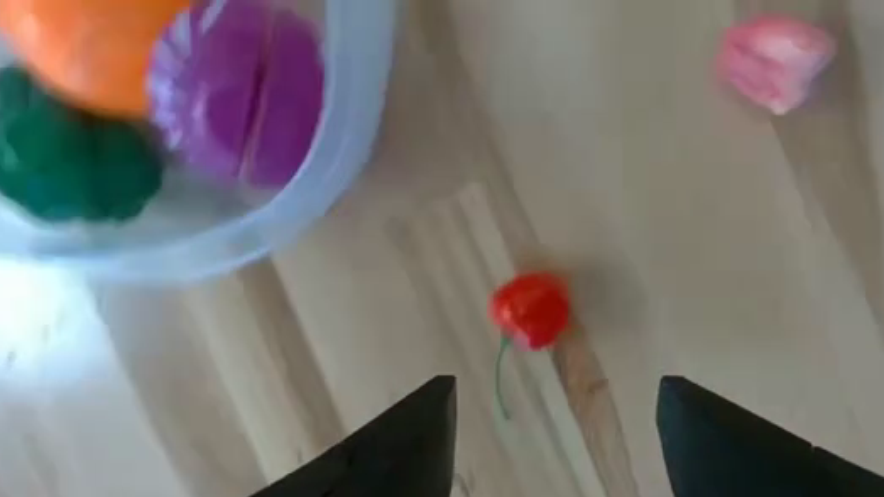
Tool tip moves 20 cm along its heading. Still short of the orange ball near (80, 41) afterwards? nope
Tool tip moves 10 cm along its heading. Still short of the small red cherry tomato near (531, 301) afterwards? nope
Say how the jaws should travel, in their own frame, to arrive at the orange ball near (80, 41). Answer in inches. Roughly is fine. left: 5 in, then up: 3 in, then forward: 3 in
